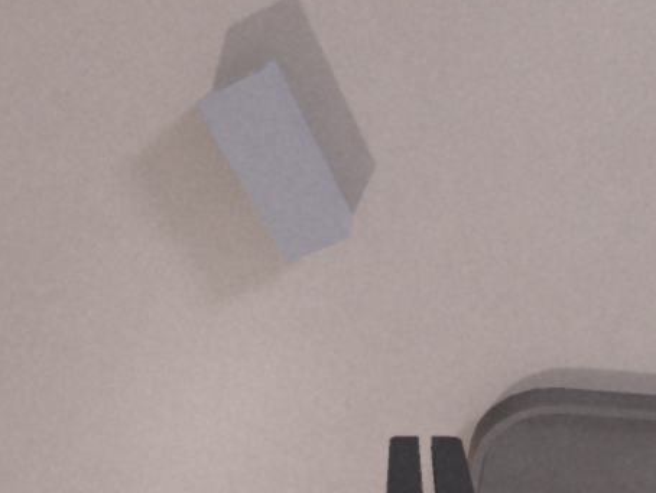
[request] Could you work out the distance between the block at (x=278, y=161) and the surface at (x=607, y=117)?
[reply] Between the block at (x=278, y=161) and the surface at (x=607, y=117), the distance is 0.106 meters.
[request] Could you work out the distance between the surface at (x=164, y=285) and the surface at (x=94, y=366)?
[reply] Between the surface at (x=164, y=285) and the surface at (x=94, y=366), the distance is 0.052 meters.
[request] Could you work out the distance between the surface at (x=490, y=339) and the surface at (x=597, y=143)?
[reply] Between the surface at (x=490, y=339) and the surface at (x=597, y=143), the distance is 0.082 meters.
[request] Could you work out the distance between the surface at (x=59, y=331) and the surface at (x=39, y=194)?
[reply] Between the surface at (x=59, y=331) and the surface at (x=39, y=194), the distance is 0.058 meters.
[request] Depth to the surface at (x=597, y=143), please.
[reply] The camera sees the surface at (x=597, y=143) at a depth of 0.201 meters.
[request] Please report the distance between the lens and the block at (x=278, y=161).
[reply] From where the picture was taken, the block at (x=278, y=161) is about 0.195 meters away.
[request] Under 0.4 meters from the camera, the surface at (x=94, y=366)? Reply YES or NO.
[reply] YES.
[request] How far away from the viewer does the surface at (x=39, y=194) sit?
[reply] The camera sees the surface at (x=39, y=194) at a depth of 0.230 meters.
